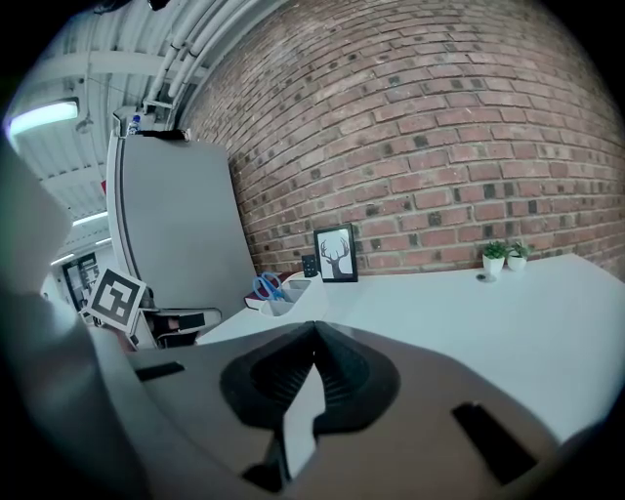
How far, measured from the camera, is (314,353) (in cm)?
9.9

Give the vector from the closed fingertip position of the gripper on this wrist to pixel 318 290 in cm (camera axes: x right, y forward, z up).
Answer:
(1.7, 24.5, -4.6)

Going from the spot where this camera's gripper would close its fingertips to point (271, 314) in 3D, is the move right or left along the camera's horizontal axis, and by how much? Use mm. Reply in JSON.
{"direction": "left", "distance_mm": 93}

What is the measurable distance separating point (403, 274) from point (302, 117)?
701 millimetres

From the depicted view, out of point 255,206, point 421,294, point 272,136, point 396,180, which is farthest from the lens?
point 255,206

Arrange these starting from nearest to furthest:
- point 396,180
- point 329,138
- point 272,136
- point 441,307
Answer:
point 441,307 → point 396,180 → point 329,138 → point 272,136

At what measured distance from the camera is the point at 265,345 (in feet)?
0.221

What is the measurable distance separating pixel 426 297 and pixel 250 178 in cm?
87.0

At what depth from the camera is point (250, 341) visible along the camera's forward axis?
2.78 inches

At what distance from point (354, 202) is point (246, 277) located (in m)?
0.611

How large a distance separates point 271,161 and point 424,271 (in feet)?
2.457

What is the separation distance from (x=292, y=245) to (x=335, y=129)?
498 mm

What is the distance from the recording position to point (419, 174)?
354 mm

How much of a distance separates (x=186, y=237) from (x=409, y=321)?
0.759m

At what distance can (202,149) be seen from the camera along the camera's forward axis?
0.515m

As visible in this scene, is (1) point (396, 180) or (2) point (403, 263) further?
(2) point (403, 263)

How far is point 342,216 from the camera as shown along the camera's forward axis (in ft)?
1.689

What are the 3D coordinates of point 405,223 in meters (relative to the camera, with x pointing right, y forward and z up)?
(0.285, 0.416, 0.084)

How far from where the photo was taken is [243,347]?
63mm

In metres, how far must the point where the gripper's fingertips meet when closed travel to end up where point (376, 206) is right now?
0.443

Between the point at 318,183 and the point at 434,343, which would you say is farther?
the point at 318,183

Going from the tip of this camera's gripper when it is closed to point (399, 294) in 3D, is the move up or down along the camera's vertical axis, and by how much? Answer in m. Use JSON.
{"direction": "down", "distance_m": 0.069}

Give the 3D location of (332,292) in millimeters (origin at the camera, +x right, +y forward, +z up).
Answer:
(59, 473, -141)

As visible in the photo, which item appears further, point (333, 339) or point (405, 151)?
point (405, 151)

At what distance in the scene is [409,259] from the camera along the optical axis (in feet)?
1.435

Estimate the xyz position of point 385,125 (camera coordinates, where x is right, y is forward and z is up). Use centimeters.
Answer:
(22.0, 35.2, 38.8)

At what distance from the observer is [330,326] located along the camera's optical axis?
95 millimetres
